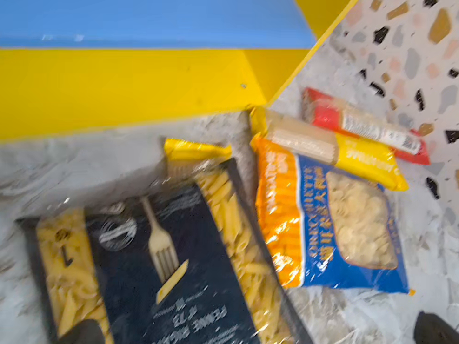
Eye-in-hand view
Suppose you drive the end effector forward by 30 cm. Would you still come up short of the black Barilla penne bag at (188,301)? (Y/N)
N.

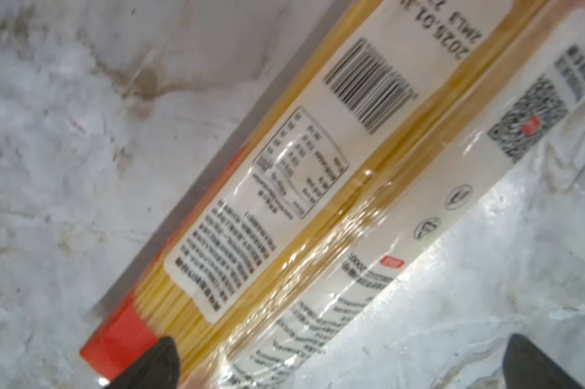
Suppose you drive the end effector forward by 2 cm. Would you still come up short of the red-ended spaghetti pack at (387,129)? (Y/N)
Y.

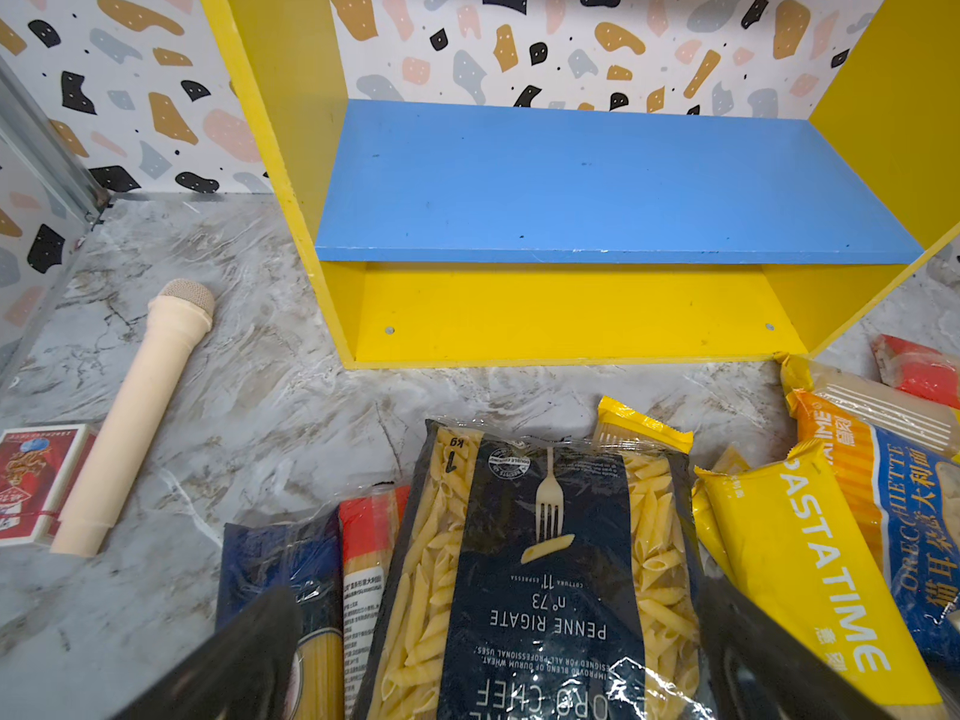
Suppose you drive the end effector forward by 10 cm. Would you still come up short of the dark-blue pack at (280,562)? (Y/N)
Y.

